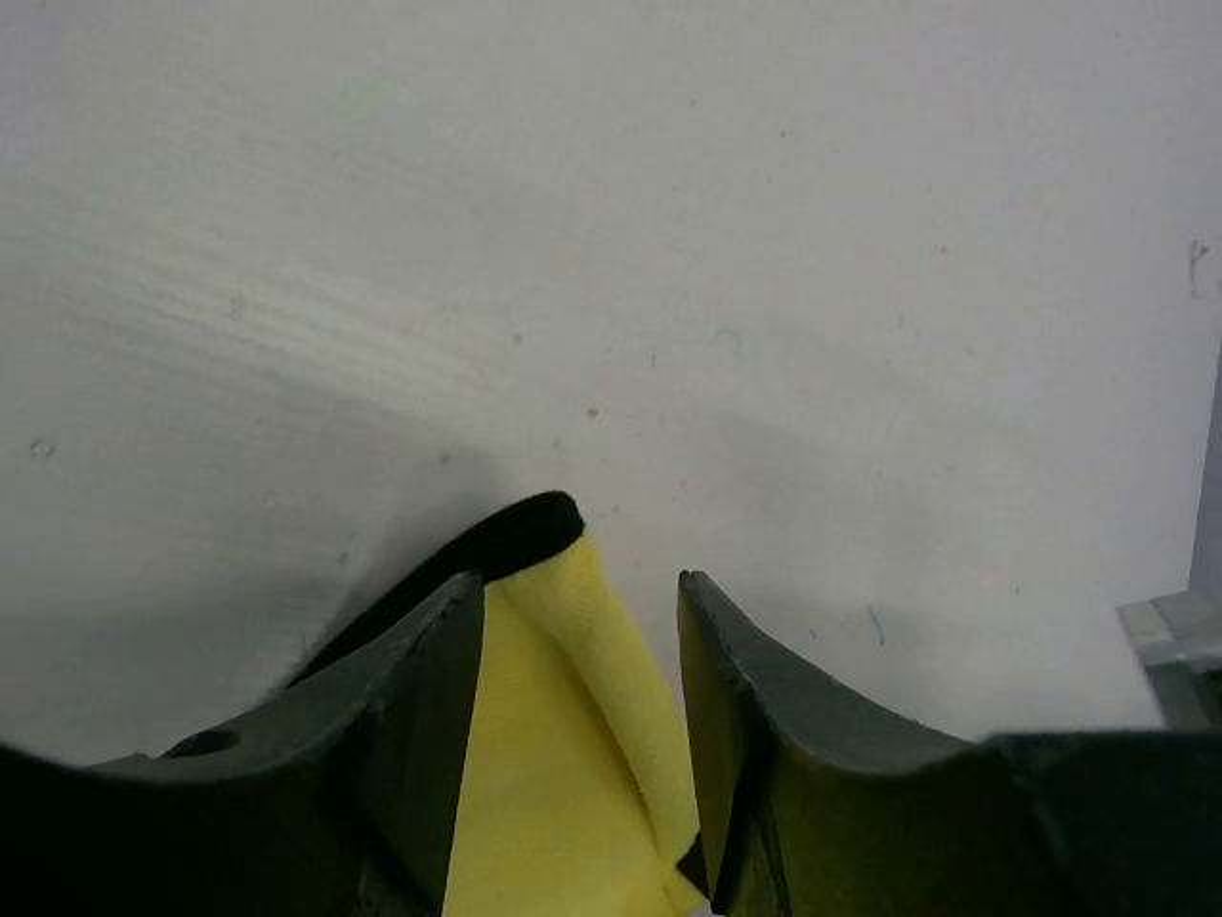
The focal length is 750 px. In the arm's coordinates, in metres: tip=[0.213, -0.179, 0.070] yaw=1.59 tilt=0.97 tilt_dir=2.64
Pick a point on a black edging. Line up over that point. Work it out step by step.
Black edging: at (531, 530)
Where the gripper would land: (454, 547)
Error right in the image: about 0.020 m
Error up in the image: about 0.004 m
Image right, in the arm's axes = (cos(yaw), sin(yaw)) = (cos(1.59), sin(1.59)) = (-0.019, 1.000)
Image up, in the arm's axes = (-sin(yaw), cos(yaw)) = (-1.000, -0.019)
Move = error right * image right + error up * image up = 0.020 * (-0.019, 1.000) + 0.004 * (-1.000, -0.019) = (-0.004, 0.020) m
Goal = tip + move = (0.213, -0.179) + (-0.004, 0.020) = (0.209, -0.159) m
Distance to move = sqrt((-0.004)^2 + 0.020^2) = 0.02040 m
Lined up already (within 0.02 m)? 0.02040 >= 0.02, so no
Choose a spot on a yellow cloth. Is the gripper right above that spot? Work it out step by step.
Yellow cloth: at (579, 797)
Where the gripper would land: (454, 547)
Error right in the image: about 0.039 m
Error up in the image: about -0.080 m
Image right, in the arm's axes = (cos(yaw), sin(yaw)) = (cos(1.59), sin(1.59)) = (-0.019, 1.000)
Image up, in the arm's axes = (-sin(yaw), cos(yaw)) = (-1.000, -0.019)
Move = error right * image right + error up * image up = 0.039 * (-0.019, 1.000) + (-0.080) * (-1.000, -0.019) = (0.079, 0.041) m
Goal = tip + move = (0.213, -0.179) + (0.079, 0.041) = (0.292, -0.138) m
Distance to move = sqrt(0.079^2 + 0.041^2) = 0.089 m
Lined up (within 0.02 m)? 0.089 >= 0.02, so no
